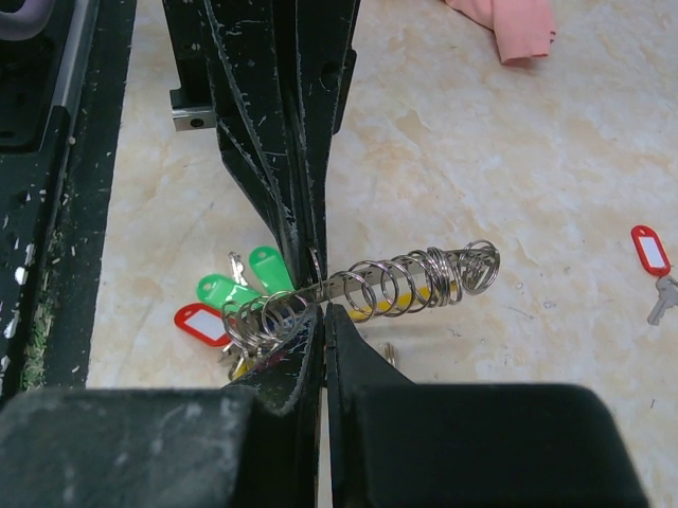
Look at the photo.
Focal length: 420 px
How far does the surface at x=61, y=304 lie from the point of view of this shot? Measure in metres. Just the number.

0.269

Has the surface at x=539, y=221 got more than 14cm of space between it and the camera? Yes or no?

Yes

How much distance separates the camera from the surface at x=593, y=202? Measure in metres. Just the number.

0.362

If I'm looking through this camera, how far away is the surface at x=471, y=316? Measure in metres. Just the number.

0.291

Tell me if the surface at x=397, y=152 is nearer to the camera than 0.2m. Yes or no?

No

